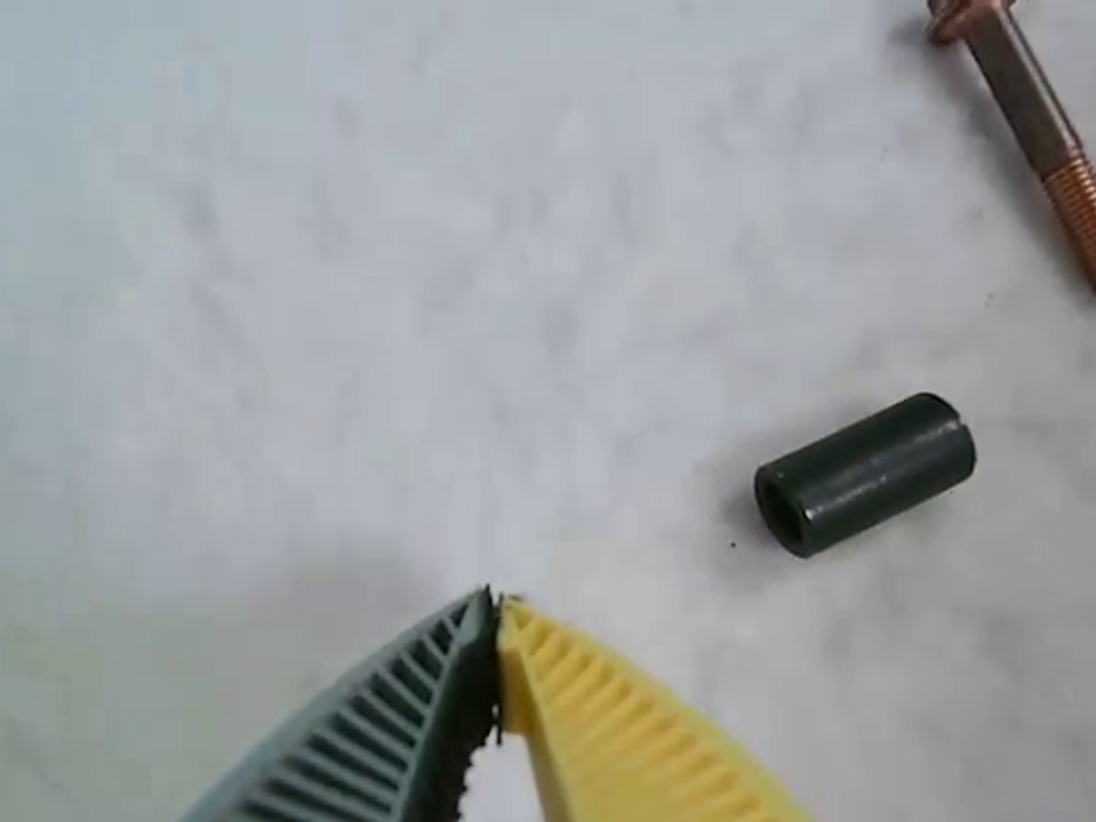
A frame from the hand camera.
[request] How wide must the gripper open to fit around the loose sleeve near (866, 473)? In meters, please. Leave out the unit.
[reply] 0.018
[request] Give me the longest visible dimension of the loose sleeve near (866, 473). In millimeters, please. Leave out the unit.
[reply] 39
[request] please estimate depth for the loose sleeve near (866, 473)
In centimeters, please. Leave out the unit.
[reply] 15.2
